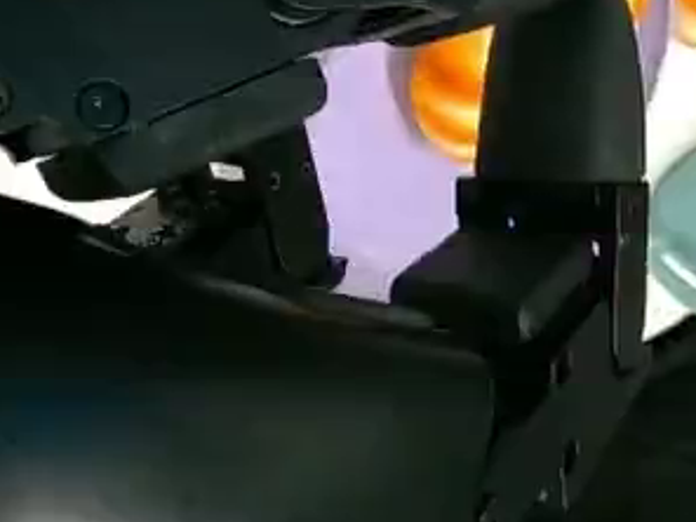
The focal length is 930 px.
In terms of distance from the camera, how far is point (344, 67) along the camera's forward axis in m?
0.312

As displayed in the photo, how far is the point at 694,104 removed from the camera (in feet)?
1.582

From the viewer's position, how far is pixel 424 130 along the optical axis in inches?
13.23

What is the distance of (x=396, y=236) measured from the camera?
14.98 inches
